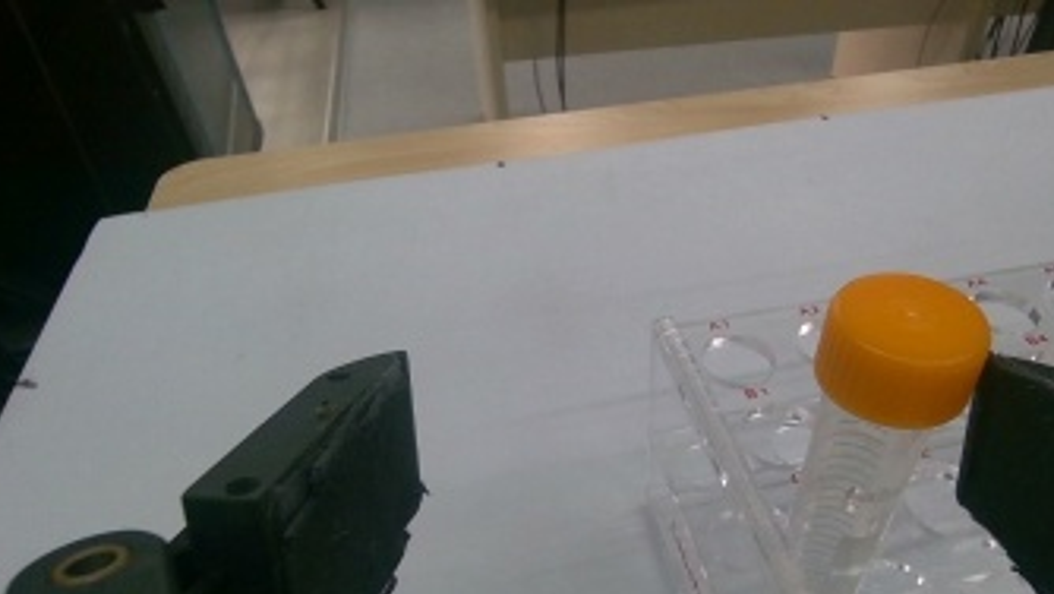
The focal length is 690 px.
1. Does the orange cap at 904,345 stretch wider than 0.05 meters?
no
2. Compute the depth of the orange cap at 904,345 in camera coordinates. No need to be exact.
9 centimeters
